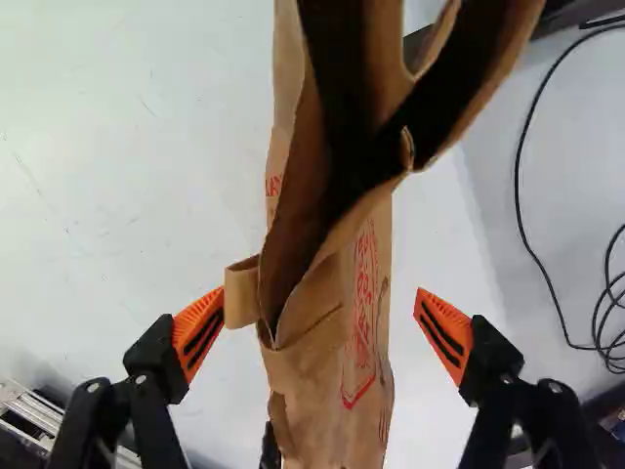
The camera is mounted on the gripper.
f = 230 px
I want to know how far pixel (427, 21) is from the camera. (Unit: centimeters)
It's roughly 31.8 cm from the lens.

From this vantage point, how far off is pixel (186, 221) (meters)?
About 0.356 m from the camera.

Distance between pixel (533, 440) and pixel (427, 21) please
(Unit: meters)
They're about 0.458 m apart.

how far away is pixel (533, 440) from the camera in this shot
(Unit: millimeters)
It's roughly 97 mm from the lens.

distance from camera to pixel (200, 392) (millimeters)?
437 mm from the camera.

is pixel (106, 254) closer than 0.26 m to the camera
No.

